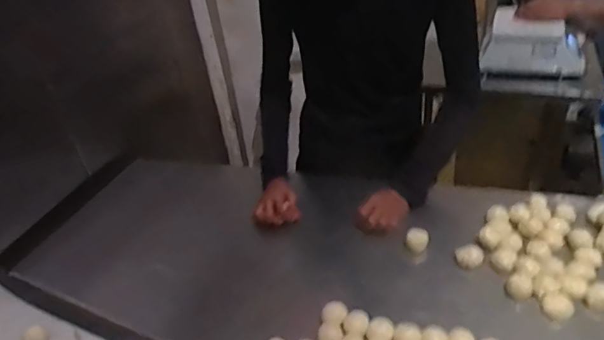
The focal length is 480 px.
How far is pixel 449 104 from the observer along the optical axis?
1036 mm

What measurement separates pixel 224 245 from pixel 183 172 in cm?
35.3

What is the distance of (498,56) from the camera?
1.356m

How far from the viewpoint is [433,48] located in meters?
1.022

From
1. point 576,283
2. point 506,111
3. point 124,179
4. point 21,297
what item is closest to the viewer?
point 576,283

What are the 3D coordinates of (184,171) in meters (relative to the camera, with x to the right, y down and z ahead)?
(-0.340, 0.005, 1.382)

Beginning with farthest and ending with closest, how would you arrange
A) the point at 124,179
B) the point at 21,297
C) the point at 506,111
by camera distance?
the point at 506,111
the point at 124,179
the point at 21,297

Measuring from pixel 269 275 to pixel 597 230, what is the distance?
2.078ft

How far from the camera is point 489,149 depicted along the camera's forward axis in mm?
1851

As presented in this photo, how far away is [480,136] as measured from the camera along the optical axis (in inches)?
71.82

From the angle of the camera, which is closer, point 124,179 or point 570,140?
point 124,179

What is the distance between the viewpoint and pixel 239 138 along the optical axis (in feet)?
6.951

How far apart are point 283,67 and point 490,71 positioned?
0.607 metres

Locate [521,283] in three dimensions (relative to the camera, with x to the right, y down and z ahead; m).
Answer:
(0.377, 0.195, 0.821)

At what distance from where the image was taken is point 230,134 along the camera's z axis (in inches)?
81.48

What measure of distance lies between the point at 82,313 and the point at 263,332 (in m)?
0.327

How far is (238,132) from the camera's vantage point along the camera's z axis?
6.866 ft

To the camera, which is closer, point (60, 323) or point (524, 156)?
point (60, 323)

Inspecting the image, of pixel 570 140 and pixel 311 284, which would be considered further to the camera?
pixel 570 140

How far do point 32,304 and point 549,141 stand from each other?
1724mm

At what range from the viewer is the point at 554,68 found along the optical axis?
51.26 inches

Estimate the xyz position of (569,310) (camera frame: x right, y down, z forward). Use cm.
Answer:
(43.5, 22.8, 77.5)

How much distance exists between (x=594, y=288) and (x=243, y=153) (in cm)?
160.1
